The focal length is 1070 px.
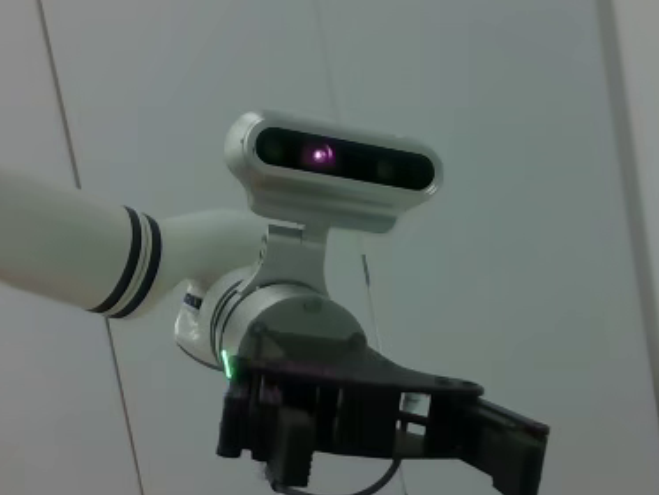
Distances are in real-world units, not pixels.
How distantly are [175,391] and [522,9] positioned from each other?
2.278 feet

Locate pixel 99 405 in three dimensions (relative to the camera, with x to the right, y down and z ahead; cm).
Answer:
(-31.9, 22.0, 149.5)

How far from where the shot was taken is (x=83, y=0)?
4.807 ft

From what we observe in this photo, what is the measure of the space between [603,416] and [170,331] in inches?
23.75

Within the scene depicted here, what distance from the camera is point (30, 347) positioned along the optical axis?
1498mm

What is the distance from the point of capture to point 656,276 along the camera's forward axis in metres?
1.375

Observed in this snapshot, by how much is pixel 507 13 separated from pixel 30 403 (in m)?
0.838

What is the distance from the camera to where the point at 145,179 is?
147.8 cm

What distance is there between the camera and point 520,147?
4.683ft

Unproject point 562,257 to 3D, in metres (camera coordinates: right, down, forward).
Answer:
(0.313, 0.013, 1.427)

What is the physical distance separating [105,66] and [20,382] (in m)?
0.450

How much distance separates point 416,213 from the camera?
4.741 feet

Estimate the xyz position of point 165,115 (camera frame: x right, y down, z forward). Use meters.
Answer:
(-0.221, -0.177, 1.471)

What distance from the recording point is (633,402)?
55.95 inches

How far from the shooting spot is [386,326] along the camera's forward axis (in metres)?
1.461

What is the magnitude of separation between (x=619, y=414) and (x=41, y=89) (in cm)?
89.4

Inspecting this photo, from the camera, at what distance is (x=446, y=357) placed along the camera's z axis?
1.453 meters

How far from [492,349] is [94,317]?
549mm
